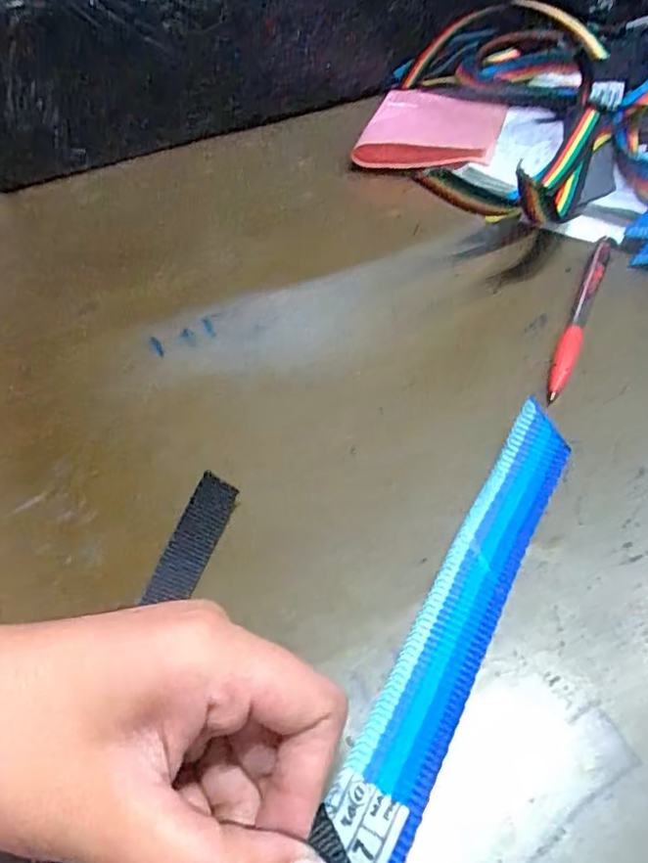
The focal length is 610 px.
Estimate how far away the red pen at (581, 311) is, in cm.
31.4
